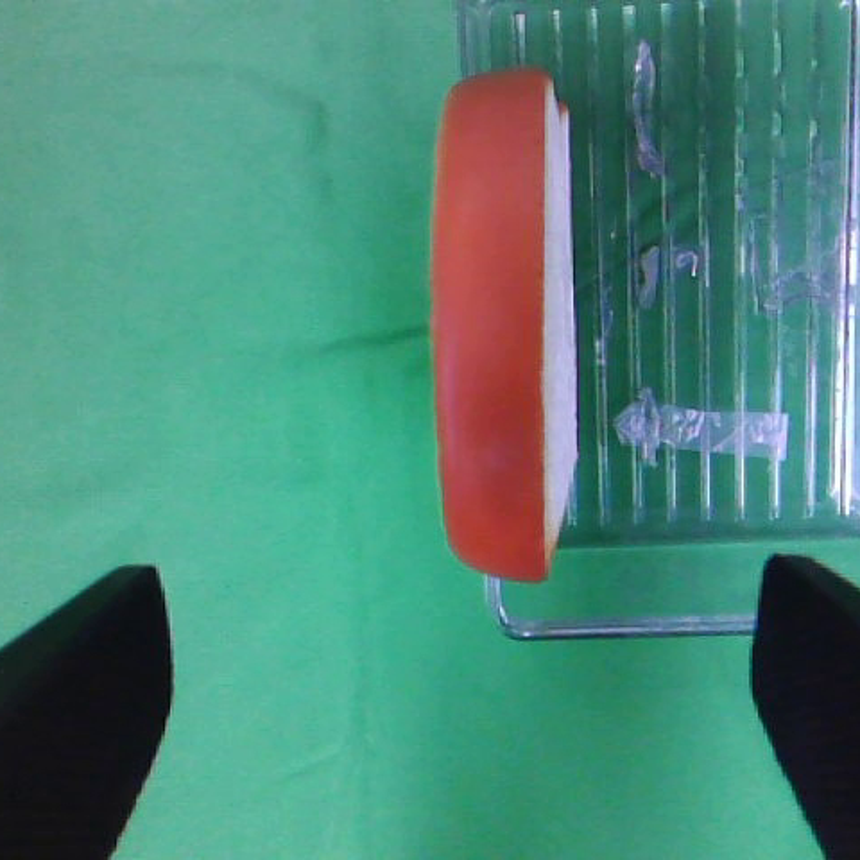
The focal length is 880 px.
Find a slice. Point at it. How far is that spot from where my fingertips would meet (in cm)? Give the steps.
Where the fingertips would meet: pixel (458, 623), depth ≈ 12.1 cm
Slice: pixel (506, 323), depth ≈ 14.6 cm
Forward = object depth − fingertip depth = 14.6 − 12.1 = 2.5 cm
Right of the fingertips ≈ 0.8 cm
Down from the fingertips ≈ -4.3 cm
Total distance = √(forward² + right² + down²) = √(2.5² + 0.8² + (-4.3)²) = 5.0 cm
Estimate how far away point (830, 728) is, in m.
0.101
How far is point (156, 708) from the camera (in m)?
0.115
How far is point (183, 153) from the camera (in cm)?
27.9
